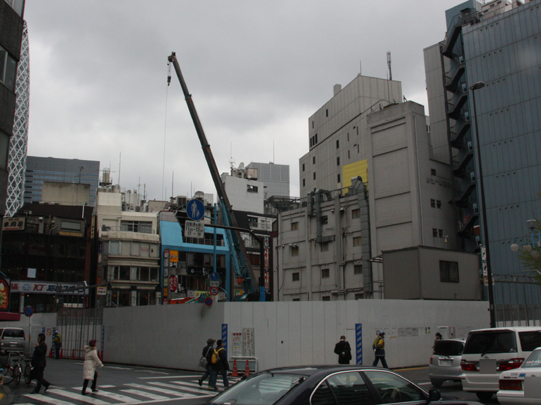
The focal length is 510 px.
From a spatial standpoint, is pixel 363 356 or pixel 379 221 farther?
pixel 379 221

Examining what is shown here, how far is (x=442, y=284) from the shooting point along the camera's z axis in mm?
32500

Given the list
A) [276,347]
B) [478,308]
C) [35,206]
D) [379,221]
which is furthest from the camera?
[35,206]

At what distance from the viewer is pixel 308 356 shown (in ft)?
71.1

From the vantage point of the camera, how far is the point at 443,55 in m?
52.3

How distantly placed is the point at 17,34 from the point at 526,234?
3896cm

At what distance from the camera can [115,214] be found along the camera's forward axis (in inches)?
2719

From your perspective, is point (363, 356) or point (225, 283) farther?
point (225, 283)

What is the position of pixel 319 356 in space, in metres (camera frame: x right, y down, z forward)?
(2.12, 6.67, 21.81)

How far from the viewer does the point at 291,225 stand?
185ft

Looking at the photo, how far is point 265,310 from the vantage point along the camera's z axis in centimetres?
2212

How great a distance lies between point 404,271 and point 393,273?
84 centimetres

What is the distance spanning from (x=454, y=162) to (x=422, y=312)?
28.5 m

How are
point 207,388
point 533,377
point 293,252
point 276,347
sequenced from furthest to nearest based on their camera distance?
point 293,252 → point 276,347 → point 207,388 → point 533,377

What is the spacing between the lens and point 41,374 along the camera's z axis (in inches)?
642

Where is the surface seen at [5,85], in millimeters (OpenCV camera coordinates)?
(-10608, -4701, 20250)

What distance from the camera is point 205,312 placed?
921 inches

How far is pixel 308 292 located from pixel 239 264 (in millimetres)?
20265

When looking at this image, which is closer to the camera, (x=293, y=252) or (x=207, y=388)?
(x=207, y=388)

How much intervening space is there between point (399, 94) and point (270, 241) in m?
25.4

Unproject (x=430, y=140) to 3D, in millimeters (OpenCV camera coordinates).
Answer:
(17870, -6989, 56469)

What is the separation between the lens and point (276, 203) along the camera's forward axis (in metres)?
64.8

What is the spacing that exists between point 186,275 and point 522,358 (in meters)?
57.1
